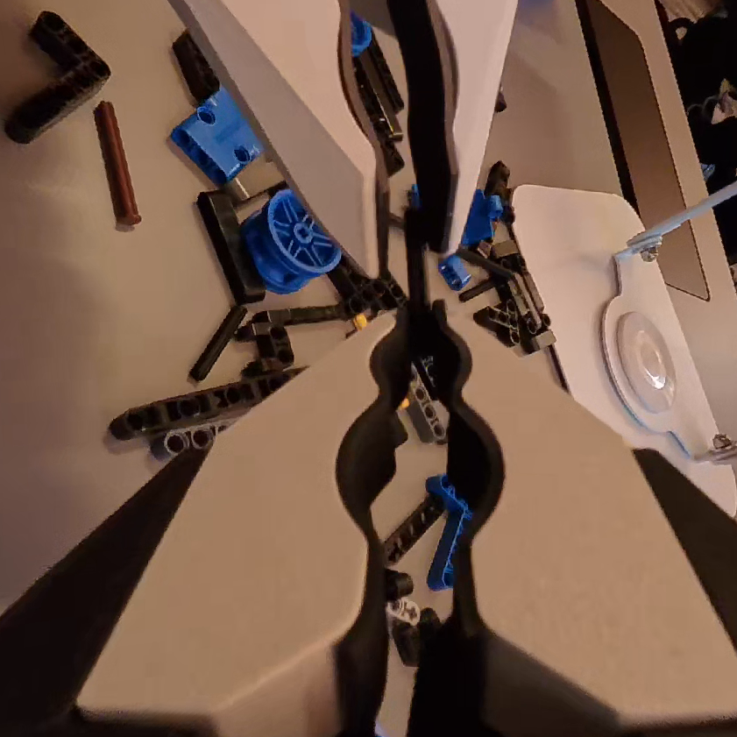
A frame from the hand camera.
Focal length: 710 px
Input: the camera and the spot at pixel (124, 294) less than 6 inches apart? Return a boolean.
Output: false
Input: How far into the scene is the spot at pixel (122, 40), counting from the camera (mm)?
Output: 242 millimeters
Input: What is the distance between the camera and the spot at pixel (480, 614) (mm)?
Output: 71 millimeters
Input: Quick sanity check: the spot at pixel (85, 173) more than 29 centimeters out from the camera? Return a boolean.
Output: false
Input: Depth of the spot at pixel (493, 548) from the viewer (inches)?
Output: 3.1 inches
